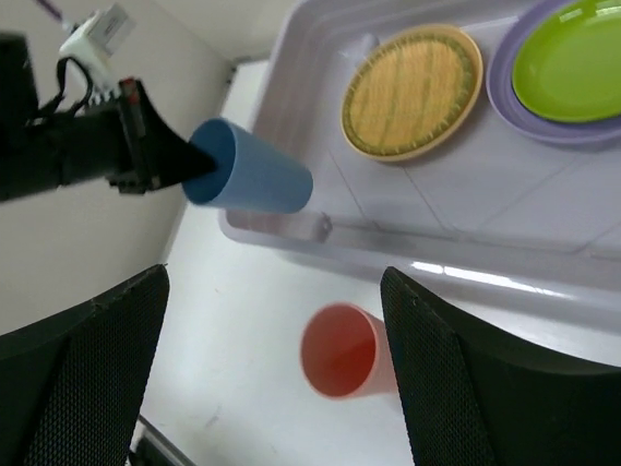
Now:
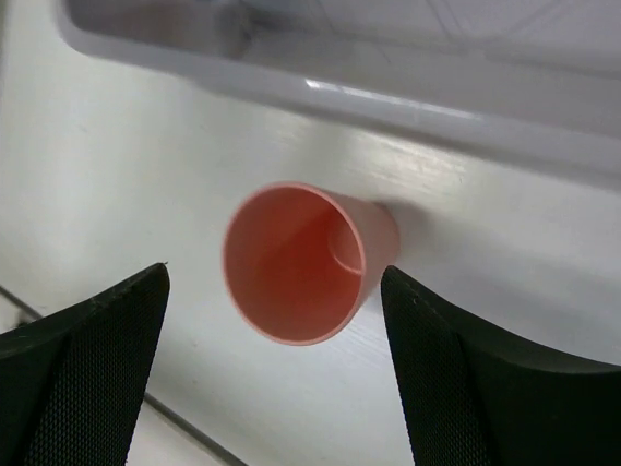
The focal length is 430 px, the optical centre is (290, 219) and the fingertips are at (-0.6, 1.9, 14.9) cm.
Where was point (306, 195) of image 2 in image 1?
[355, 315]
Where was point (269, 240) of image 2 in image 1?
[331, 347]
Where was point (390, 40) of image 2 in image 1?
[410, 233]
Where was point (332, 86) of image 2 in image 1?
[376, 254]
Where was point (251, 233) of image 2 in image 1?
[320, 338]
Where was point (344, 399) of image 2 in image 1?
out of view
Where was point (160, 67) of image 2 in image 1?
[275, 246]
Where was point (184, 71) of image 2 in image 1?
[288, 247]
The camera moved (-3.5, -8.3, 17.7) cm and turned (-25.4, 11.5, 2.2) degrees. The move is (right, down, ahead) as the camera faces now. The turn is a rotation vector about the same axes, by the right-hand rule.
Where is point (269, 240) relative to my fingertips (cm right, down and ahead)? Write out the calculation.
Same point in image 1: (331, 347)
Lens distortion: small
With the camera's turn undone = (331, 347) rotated by (25.4, -11.5, -2.2) degrees = (244, 152)
Disparity in y = 152 − 240 = -88 px
Pixels from centre = 152 − 219 = -67 px
Depth = (focal length × move down − pixels from centre × move ahead) ÷ disparity = (430 × (-8.3) − (-67) × 17.7) ÷ (-88) = (-3569 − (-1185.9)) ÷ (-88) = -2383.1 ÷ (-88) = 27.1 cm
Right of the camera = (x − centre x) × depth ÷ focal length = (269 − 290) × 27.1 ÷ 430 = -1.3 cm
Down from the camera = (y − centre y) × depth ÷ focal length = (240 − 219) × 27.1 ÷ 430 = 1.3 cm
From the fingertips = (right, down, depth) − fingertips = (-1.3, 1.3, 27.1) − (-0.6, 1.9, 14.9) = (-0.7, -0.6, 12.2) cm
Between the fingers? no
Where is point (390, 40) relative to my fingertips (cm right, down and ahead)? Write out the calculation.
Same point in image 1: (410, 233)
Lens distortion: small
With the camera's turn undone = (410, 233) rotated by (25.4, -11.5, -2.2) degrees = (323, 31)
Disparity in x = 323 − 390 = -67 px
Pixels from centre = 323 − 290 = 33 px
Depth = (focal length × move right − pixels from centre × move ahead) ÷ disparity = (430 × (-3.5) − 33 × 17.7) ÷ (-67) = (-1505 − 584.1) ÷ (-67) = -2089.1 ÷ (-67) = 31.2 cm
Right of the camera = (x − centre x) × depth ÷ focal length = (390 − 290) × 31.2 ÷ 430 = 7.3 cm
Down from the camera = (y − centre y) × depth ÷ focal length = (40 − 219) × 31.2 ÷ 430 = -13.0 cm
From the fingertips = (right, down, depth) − fingertips = (7.3, -13.0, 31.2) − (-0.6, 1.9, 14.9) = (7.9, -14.9, 16.3) cm
Between the fingers? no
